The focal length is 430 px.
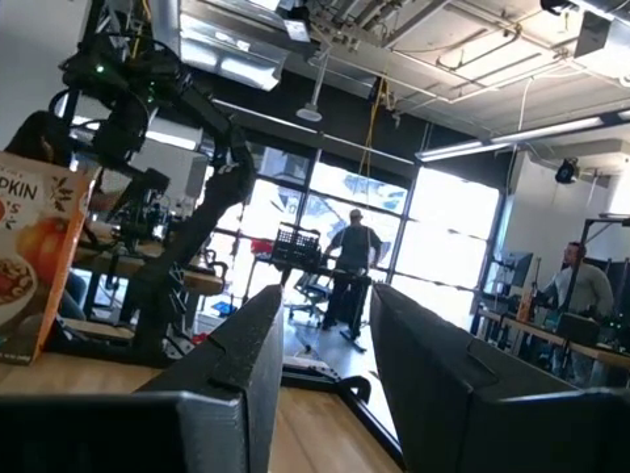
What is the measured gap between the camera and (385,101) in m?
4.925

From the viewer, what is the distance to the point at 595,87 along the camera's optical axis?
12.415ft

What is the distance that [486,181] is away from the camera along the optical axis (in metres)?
5.369

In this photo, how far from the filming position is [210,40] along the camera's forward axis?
3994mm

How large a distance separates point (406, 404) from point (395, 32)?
4063mm

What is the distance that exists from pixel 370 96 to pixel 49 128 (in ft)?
15.544

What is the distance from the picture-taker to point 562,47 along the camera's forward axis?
348.7cm

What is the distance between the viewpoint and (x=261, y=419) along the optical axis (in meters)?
0.071

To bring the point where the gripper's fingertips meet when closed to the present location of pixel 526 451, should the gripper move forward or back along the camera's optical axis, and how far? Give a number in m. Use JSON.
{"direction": "back", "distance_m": 0.059}

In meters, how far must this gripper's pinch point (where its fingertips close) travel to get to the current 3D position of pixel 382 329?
0.016

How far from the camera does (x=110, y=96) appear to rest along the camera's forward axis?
591 mm

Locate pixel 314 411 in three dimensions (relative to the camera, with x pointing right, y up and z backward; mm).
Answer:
(-2, -293, -711)

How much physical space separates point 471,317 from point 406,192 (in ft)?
5.625

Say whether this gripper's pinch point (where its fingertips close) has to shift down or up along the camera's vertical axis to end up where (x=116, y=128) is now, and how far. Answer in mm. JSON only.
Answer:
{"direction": "up", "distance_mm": 170}

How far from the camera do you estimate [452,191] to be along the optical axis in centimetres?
533.2

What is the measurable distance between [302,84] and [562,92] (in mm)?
2628

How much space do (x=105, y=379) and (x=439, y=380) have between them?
658mm

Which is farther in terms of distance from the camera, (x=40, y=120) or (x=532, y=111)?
(x=532, y=111)

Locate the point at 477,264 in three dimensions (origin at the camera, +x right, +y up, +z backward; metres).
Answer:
(1.995, -0.349, -5.344)

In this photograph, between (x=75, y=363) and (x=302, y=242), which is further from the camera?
(x=302, y=242)

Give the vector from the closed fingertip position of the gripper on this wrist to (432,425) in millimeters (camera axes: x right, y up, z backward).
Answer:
(14, -13, 36)

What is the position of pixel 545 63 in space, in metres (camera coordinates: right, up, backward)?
(1.946, 1.461, -3.670)

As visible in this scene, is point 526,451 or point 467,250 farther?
point 467,250

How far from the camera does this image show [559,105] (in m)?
4.182

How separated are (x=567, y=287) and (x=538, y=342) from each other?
52.6cm

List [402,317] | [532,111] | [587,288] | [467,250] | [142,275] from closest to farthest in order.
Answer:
1. [402,317]
2. [142,275]
3. [587,288]
4. [532,111]
5. [467,250]

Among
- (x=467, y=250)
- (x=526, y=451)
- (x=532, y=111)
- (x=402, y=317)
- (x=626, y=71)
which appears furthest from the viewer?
(x=467, y=250)
